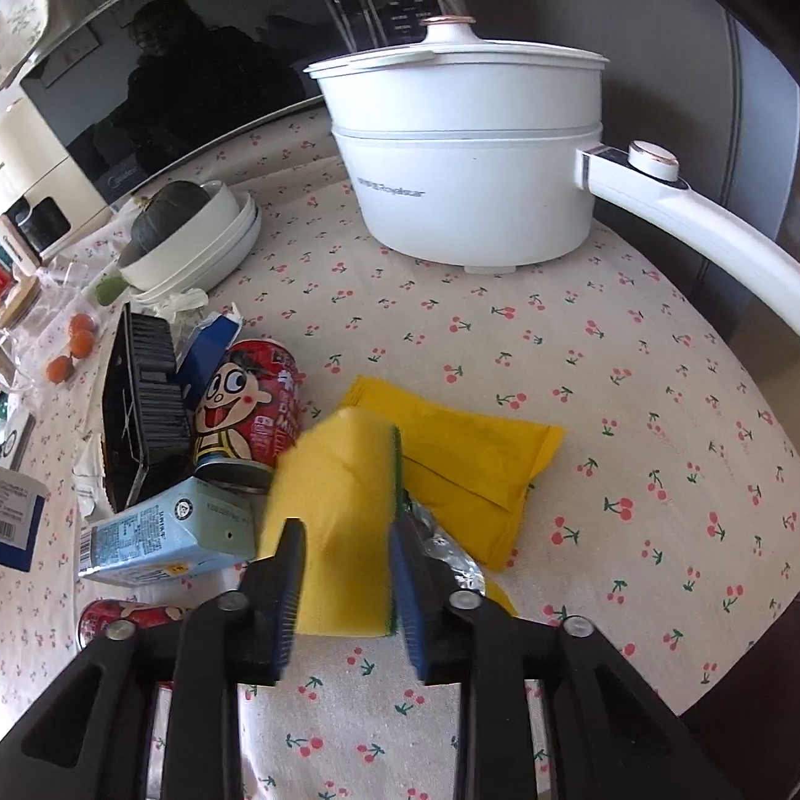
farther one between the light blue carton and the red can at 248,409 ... The red can
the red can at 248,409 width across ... 2.3 inches
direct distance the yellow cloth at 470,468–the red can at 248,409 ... 4.5 inches
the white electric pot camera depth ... 7.0 inches
